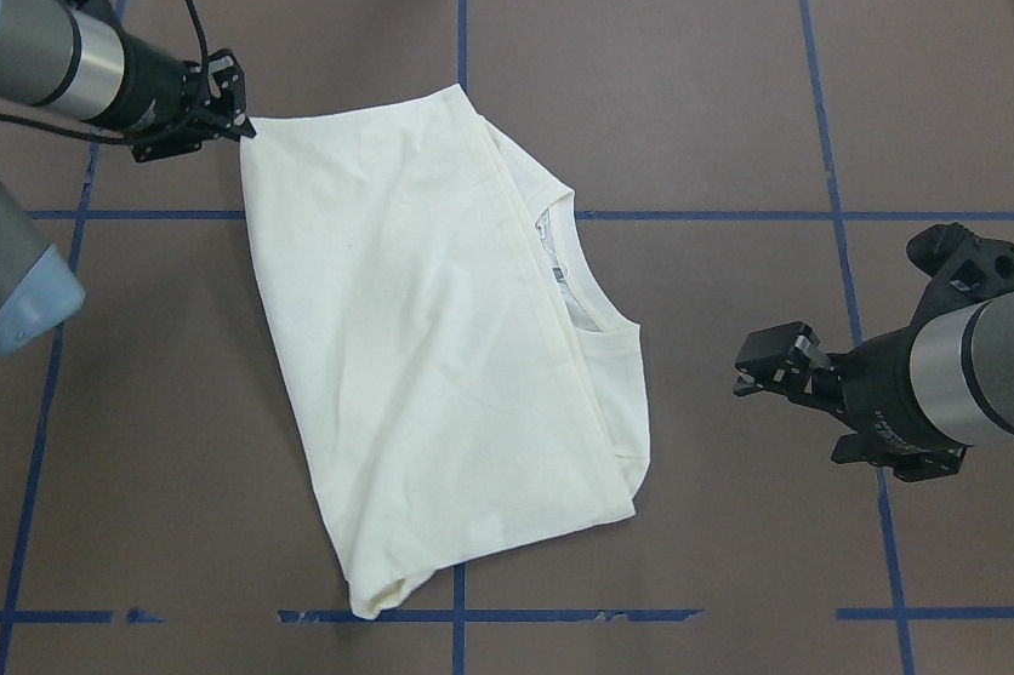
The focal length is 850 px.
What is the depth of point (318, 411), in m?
0.79
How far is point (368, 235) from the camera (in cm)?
87.6
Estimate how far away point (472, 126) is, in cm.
92.1
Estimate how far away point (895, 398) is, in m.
0.48
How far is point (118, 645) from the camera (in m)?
0.74
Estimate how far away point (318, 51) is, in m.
0.97
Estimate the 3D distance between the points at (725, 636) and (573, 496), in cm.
18.1
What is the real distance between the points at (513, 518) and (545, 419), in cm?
9.9
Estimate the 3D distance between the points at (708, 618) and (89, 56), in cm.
67.3
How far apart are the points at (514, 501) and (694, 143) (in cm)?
44.1
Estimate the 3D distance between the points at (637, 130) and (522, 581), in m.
0.50
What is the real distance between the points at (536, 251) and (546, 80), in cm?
22.2
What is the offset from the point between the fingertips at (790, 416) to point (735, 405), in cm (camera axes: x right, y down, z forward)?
1.4, 1.1, 18.6
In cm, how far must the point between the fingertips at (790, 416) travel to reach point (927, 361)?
19.4
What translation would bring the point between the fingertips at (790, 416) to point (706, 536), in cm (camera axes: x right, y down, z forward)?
-2.5, 12.8, 14.4
